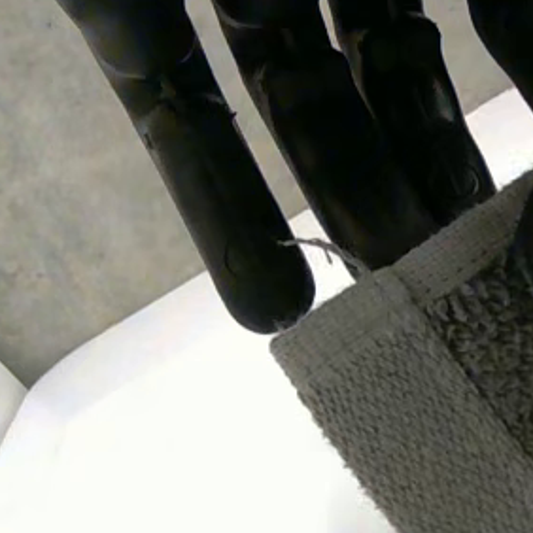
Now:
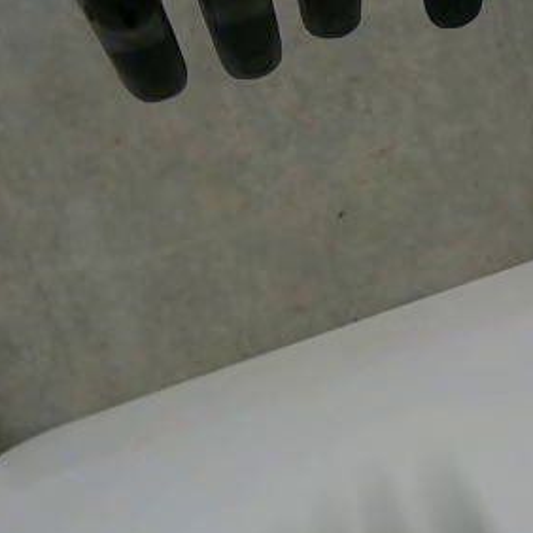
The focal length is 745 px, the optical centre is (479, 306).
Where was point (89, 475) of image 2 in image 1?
[139, 389]
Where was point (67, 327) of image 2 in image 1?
[57, 243]
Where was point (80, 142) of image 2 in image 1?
[8, 33]
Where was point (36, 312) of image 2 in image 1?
[20, 234]
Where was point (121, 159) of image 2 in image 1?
[62, 44]
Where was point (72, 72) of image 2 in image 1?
out of view
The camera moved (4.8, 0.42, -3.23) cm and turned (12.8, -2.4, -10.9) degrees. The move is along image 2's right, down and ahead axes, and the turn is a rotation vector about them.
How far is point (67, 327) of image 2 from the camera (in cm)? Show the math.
Same point in image 1: (57, 243)
Lens distortion: small
With the camera's turn undone = (57, 243) rotated by (-12.8, 2.4, 10.9) degrees = (103, 335)
Parallax in x = 103 - 67 = 36 px
Pixels from centre = 103 - 479 = -376 px
Depth = (focal length * move right - pixels from centre * move ahead) / parallax = (745 * 4.8 - (-376) * (-3.23)) / 36 = (3576 - 1214.48) / 36 = 2361.52 / 36 = 65.6 cm
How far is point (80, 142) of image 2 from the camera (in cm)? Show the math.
Same point in image 1: (8, 33)
Lens distortion: too large to triangulate
Depth ~ 62.8 cm
